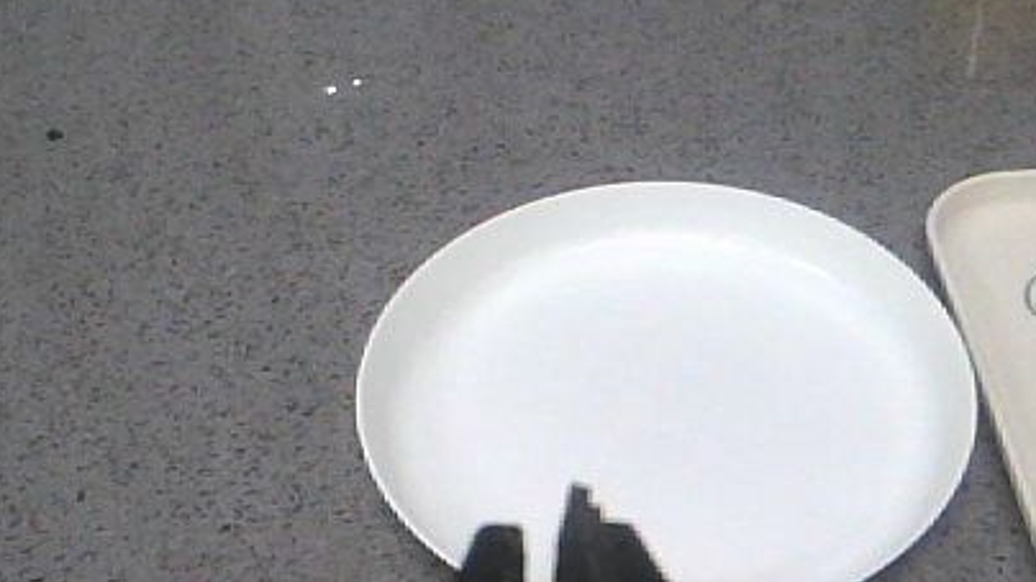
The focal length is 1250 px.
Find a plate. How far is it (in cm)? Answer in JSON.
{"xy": [703, 355], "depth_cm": 41.2}
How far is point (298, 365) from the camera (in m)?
0.422
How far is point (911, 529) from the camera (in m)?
0.335
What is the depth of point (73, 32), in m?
0.596
